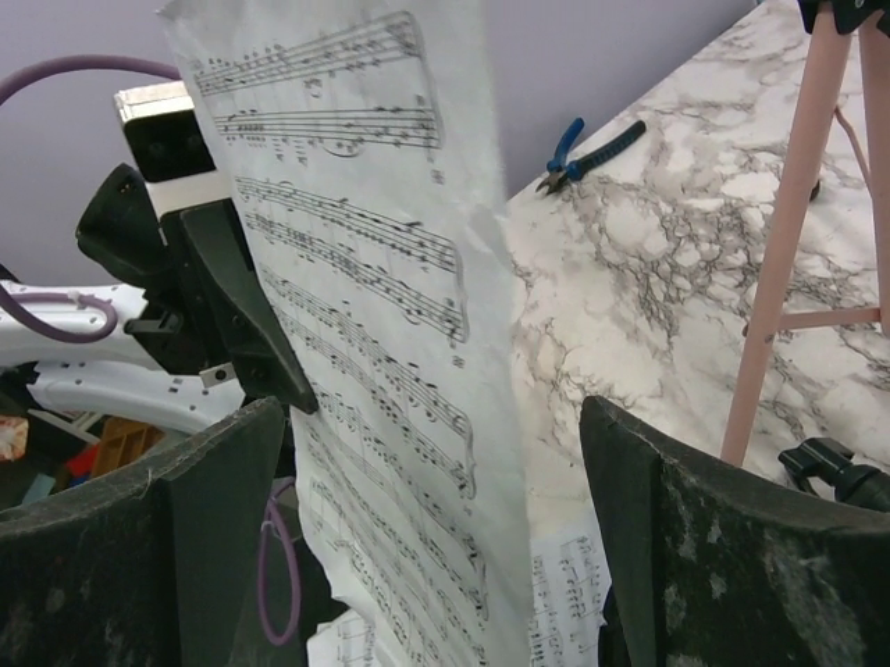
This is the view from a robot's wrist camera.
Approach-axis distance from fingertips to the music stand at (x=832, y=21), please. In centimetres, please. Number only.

14.8

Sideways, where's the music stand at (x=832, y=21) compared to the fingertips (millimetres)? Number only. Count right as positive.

+156

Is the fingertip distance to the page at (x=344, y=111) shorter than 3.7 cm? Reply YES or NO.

NO

